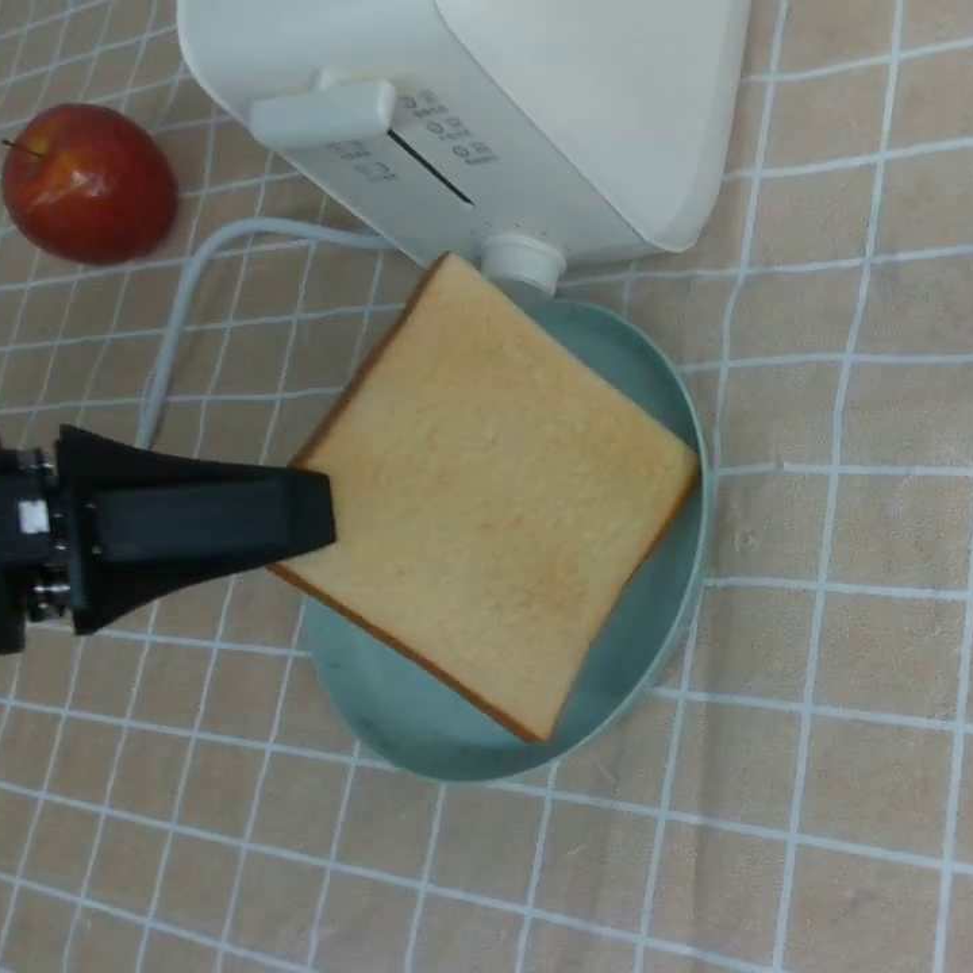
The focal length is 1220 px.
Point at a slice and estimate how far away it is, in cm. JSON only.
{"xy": [511, 477], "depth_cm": 39.7}
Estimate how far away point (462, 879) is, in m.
0.450
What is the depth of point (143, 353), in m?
0.666
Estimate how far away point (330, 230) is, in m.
0.599
